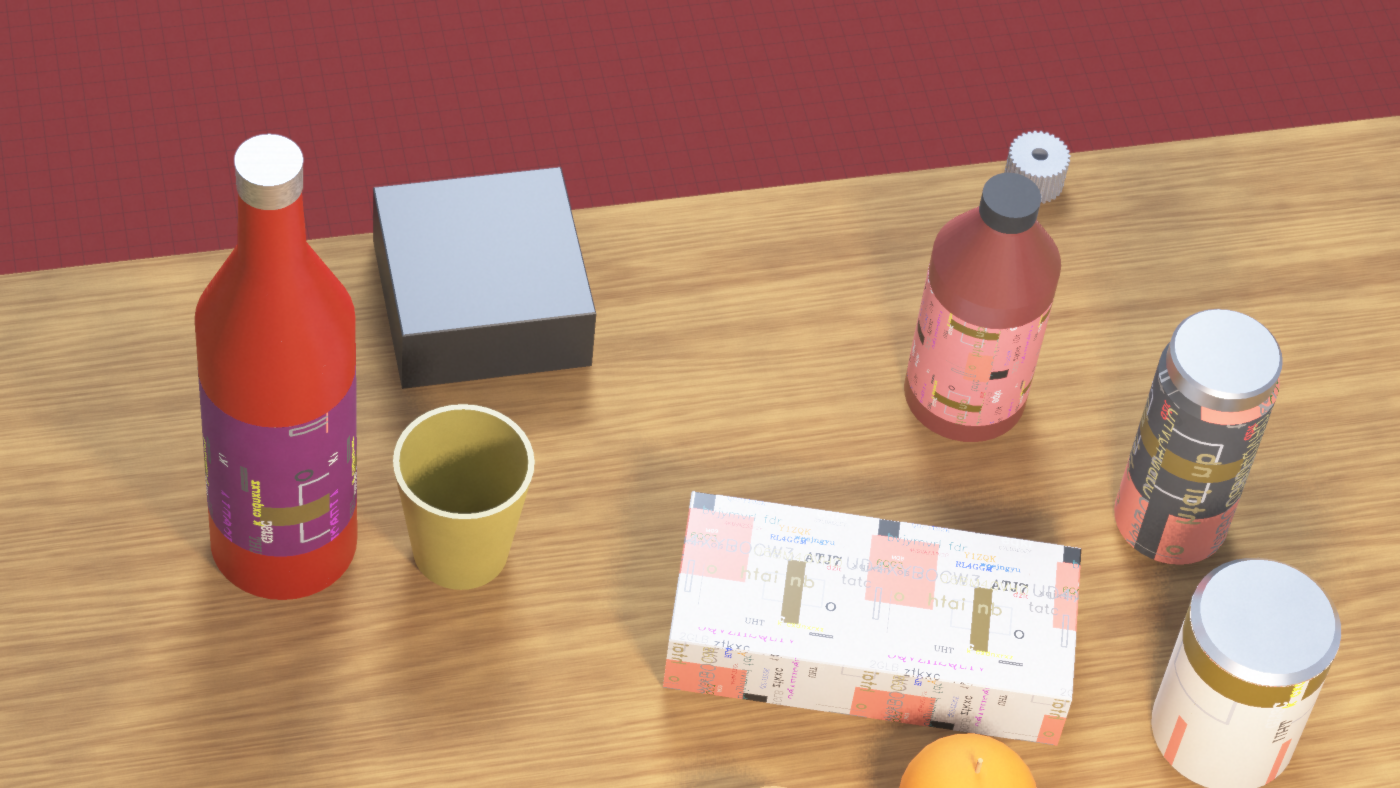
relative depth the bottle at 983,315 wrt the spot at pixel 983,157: -1.34 meters
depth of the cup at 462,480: 1.71 meters
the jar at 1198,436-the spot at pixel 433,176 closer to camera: the jar at 1198,436
